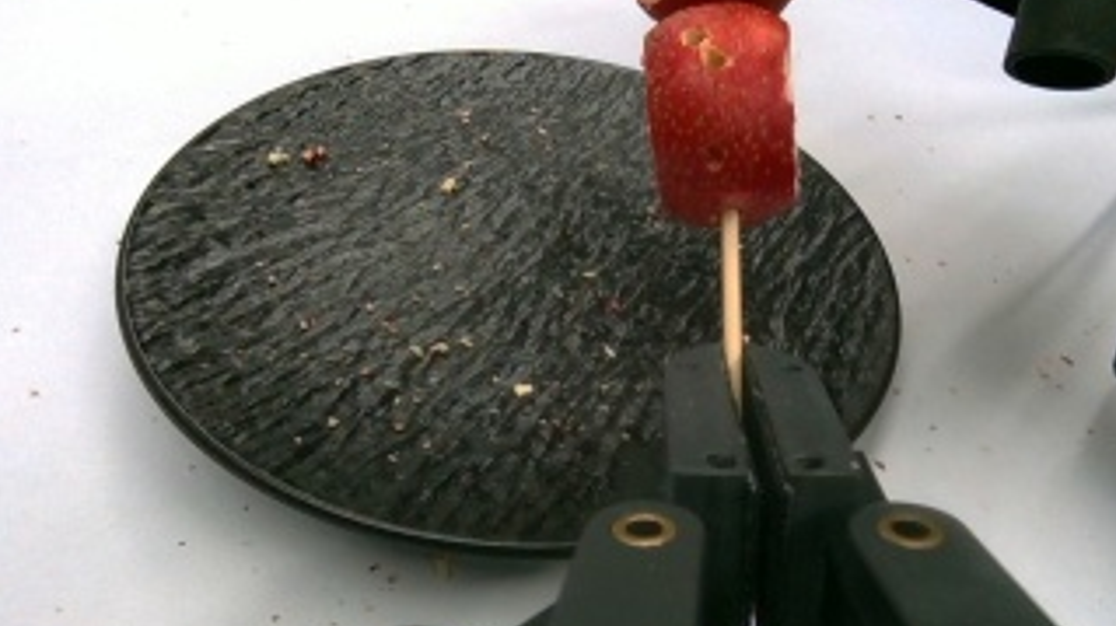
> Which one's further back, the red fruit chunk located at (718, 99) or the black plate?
the black plate
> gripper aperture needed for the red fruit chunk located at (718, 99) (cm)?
about 1.9 cm
